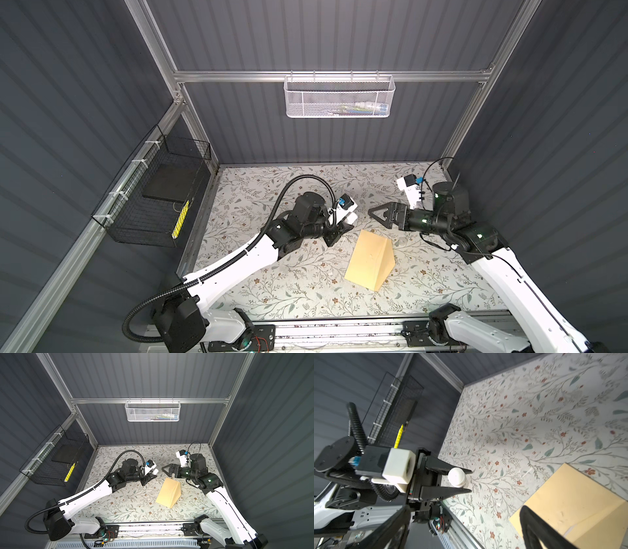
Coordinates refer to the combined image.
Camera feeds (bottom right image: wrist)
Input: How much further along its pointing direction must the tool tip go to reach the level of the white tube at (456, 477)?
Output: That'd be 5.8 centimetres.
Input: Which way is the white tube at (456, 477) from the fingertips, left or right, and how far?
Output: Around 1.0 centimetres to the left.
